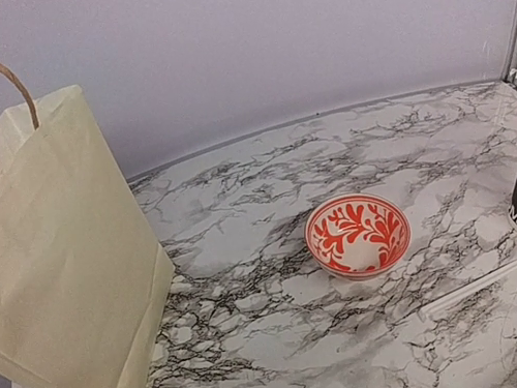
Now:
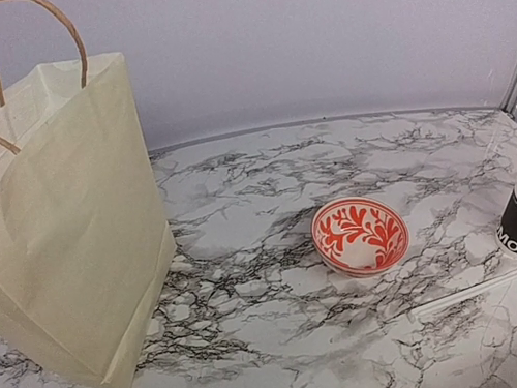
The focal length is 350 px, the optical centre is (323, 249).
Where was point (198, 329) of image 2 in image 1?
[201, 350]
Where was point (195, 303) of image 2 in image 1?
[197, 324]
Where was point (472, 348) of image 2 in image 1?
[490, 342]
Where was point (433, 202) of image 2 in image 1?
[438, 187]
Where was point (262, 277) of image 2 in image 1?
[262, 290]
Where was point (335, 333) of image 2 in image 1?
[342, 341]
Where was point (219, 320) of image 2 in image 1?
[222, 339]
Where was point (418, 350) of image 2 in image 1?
[432, 351]
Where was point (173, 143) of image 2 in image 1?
[166, 161]
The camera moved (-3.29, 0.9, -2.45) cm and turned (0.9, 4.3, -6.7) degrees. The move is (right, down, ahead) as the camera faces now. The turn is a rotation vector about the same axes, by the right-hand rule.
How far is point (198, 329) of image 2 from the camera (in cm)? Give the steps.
Same point in image 1: (201, 350)
Lens distortion: too large to triangulate
Depth ≈ 37.4 cm
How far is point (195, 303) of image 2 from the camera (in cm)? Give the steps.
Same point in image 1: (197, 324)
Lens distortion: too large to triangulate
Depth ≈ 39.4 cm
